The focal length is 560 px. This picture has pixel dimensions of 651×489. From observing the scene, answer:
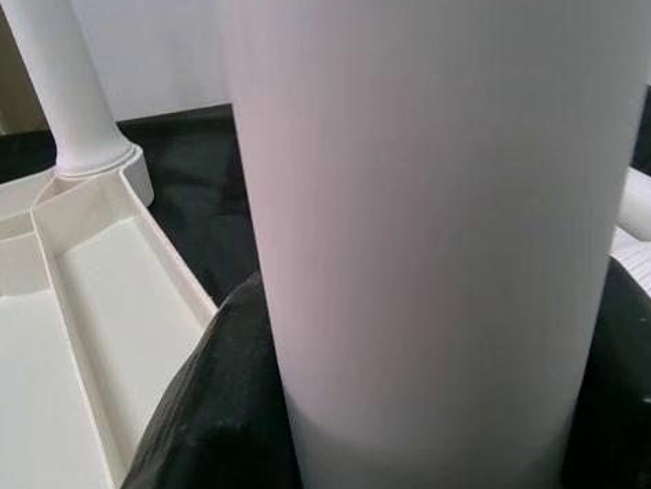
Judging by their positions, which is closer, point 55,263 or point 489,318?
point 489,318

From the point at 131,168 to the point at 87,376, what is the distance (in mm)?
179

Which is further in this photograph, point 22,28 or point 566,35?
point 22,28

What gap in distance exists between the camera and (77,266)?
325mm

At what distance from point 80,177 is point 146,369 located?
0.546 ft

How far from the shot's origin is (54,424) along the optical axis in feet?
0.767

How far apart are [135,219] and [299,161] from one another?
1.076ft

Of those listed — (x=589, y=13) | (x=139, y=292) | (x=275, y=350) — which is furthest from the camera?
(x=139, y=292)

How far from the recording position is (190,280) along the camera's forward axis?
0.262 m

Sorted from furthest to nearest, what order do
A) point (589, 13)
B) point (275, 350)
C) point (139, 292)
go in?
point (139, 292)
point (275, 350)
point (589, 13)

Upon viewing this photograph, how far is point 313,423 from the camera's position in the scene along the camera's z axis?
6.1 centimetres

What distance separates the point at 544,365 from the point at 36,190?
13.28 inches

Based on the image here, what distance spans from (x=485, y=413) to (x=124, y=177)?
1.085 ft

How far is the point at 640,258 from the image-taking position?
0.213m

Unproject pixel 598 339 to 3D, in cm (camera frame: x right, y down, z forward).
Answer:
(3.0, 1.0, 5.9)

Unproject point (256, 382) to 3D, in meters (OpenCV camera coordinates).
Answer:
(-0.007, 0.015, 0.061)

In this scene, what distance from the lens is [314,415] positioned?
6.0 cm

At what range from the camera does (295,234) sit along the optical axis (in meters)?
0.053

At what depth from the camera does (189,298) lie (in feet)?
0.899

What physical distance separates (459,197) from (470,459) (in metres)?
0.028

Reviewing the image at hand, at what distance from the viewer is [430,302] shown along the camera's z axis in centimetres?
5.1

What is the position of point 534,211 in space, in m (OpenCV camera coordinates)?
(0.019, -0.003, 0.049)

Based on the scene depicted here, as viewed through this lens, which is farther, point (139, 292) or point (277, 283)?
point (139, 292)
